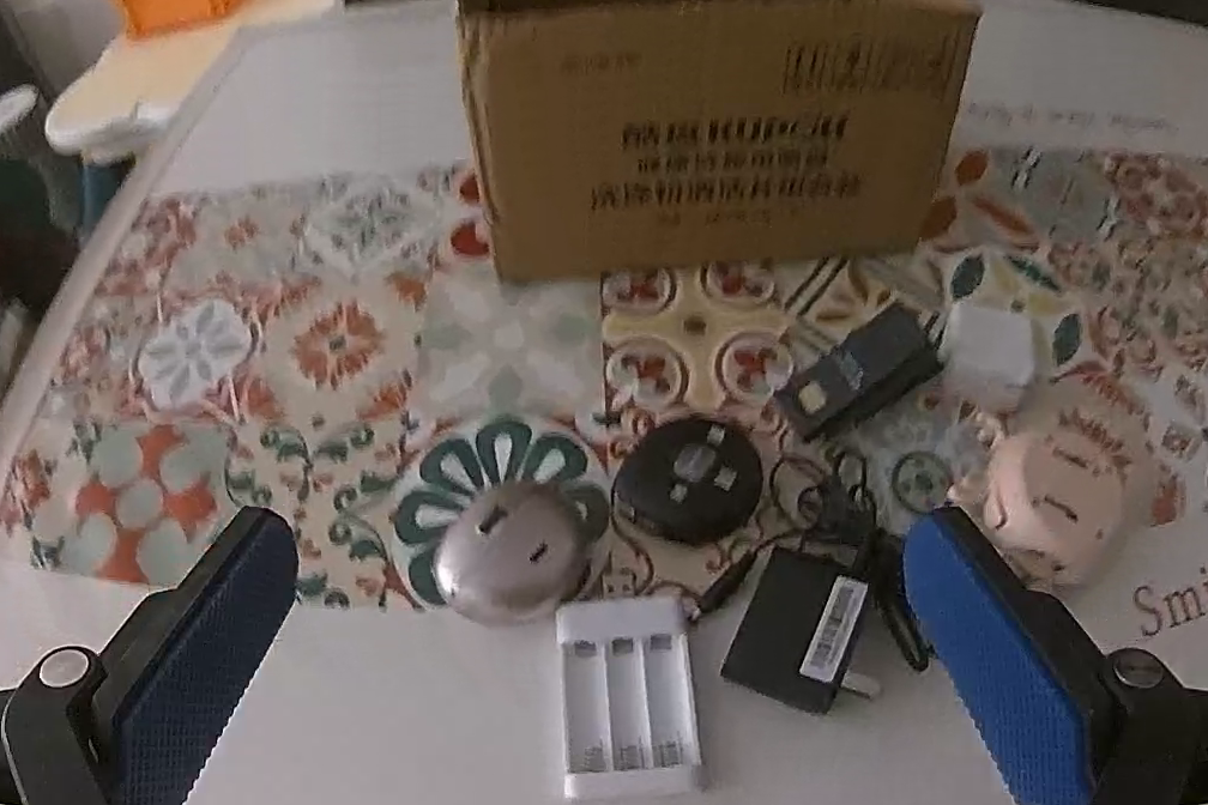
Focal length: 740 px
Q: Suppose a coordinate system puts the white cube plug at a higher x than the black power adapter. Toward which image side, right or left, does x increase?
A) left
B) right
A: B
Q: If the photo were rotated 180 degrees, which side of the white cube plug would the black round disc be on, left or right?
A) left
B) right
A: B
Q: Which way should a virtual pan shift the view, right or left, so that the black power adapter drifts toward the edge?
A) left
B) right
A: A
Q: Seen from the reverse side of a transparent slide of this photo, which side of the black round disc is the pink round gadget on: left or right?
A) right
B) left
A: B
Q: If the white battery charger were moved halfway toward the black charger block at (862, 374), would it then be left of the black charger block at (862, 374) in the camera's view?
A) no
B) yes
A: B
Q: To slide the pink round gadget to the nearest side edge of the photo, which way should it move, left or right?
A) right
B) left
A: A
